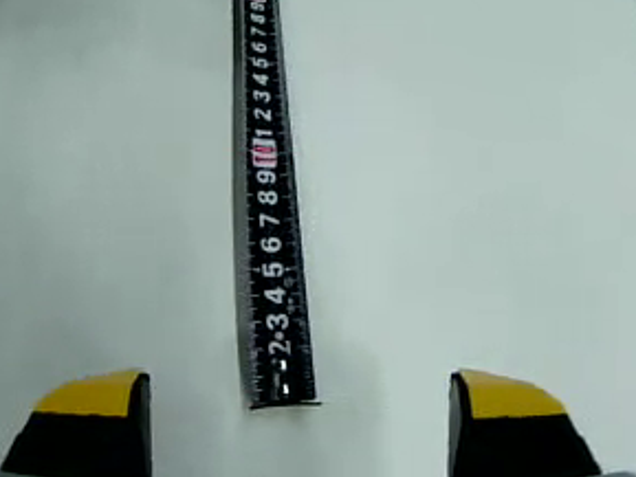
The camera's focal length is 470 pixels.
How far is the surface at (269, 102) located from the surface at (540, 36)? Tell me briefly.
Roughly 0.178 m.

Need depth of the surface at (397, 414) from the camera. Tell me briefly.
Around 0.174 m.

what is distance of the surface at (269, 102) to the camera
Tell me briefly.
Around 0.200 m.

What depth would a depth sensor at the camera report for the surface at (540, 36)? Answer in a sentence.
The depth is 0.244 m.

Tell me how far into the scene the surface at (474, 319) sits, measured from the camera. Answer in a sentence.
It's roughly 0.188 m from the lens.

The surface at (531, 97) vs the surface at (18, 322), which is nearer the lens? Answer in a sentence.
The surface at (18, 322) is in front.

